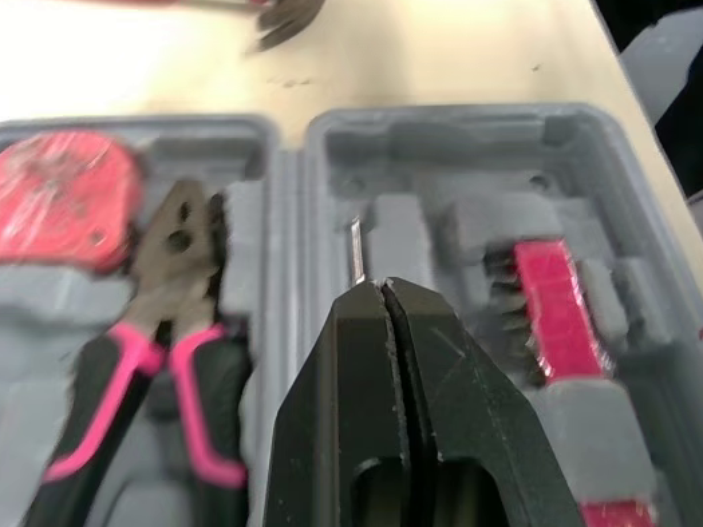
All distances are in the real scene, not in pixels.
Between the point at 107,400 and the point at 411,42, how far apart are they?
20.1 centimetres

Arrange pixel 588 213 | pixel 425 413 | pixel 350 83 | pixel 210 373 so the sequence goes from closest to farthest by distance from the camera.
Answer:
pixel 425 413 → pixel 210 373 → pixel 588 213 → pixel 350 83

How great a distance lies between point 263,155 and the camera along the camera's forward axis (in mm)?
190

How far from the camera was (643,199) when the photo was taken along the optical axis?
0.176m

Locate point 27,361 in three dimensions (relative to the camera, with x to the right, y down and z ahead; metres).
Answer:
(-0.096, 0.029, 0.152)

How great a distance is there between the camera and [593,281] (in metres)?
0.163

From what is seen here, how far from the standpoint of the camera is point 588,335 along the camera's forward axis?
0.498 feet

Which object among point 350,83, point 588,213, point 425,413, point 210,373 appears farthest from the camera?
point 350,83

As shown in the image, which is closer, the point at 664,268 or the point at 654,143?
the point at 664,268

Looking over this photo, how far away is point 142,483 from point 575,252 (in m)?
0.144

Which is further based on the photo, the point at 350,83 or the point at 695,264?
the point at 350,83

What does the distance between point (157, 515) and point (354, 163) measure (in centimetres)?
12.6

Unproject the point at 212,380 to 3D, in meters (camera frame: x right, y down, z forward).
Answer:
(-0.038, 0.032, 0.141)

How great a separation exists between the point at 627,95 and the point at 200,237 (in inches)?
7.42

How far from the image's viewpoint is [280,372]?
143mm

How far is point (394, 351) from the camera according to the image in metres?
0.070

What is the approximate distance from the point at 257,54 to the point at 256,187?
9.4 cm

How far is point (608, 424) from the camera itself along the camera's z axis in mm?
139

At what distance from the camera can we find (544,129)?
196 millimetres

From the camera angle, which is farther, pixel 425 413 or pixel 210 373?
pixel 210 373

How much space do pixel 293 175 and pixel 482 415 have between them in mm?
133

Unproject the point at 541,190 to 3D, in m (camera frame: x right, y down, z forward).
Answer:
(0.068, -0.026, 0.189)

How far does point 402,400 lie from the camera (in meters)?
0.063
